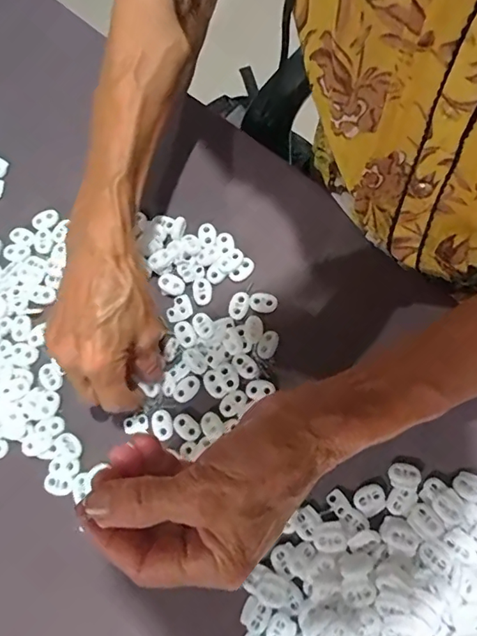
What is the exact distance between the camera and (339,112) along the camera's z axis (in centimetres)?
29.0

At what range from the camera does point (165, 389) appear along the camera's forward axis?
0.38m

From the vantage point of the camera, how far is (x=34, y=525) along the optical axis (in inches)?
15.88

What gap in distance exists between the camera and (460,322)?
0.886 ft

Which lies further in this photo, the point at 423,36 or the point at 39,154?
the point at 39,154

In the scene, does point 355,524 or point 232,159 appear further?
point 232,159

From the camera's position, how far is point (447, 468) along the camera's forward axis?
34.4 cm

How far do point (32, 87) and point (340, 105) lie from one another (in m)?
0.34

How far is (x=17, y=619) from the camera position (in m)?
0.38

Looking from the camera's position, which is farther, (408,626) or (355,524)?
(355,524)

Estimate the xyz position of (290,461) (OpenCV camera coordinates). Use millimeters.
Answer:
(24, 64, 217)

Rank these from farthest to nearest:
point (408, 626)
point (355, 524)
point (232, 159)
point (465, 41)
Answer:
point (232, 159) > point (355, 524) > point (408, 626) > point (465, 41)

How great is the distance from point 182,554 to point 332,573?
5.89 inches

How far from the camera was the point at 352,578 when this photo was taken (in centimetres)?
32.0

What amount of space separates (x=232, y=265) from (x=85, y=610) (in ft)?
0.92

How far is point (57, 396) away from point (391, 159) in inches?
11.98

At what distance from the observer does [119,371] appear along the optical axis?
0.33m

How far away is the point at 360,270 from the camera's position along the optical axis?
1.290 ft

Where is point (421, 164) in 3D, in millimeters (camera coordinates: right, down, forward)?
(121, -102, 303)

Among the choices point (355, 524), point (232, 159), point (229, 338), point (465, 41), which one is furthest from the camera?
point (232, 159)

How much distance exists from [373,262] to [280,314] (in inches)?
3.57

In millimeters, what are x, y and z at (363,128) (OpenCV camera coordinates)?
(81, -122, 297)

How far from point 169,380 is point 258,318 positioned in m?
0.08
